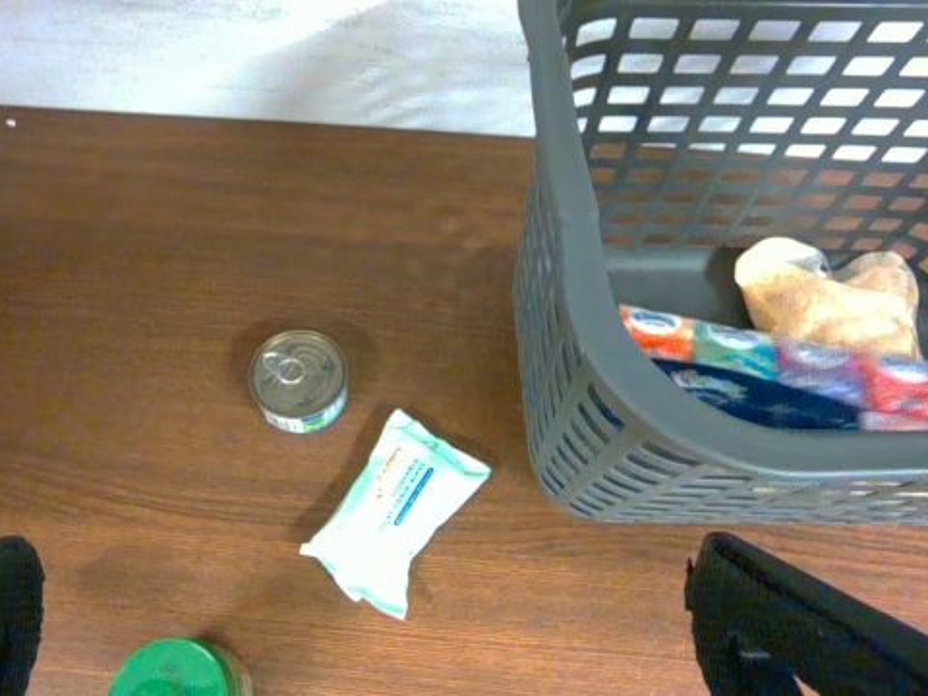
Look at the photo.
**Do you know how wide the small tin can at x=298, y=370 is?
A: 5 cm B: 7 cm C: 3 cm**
B

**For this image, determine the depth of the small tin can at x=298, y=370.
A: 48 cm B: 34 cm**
A

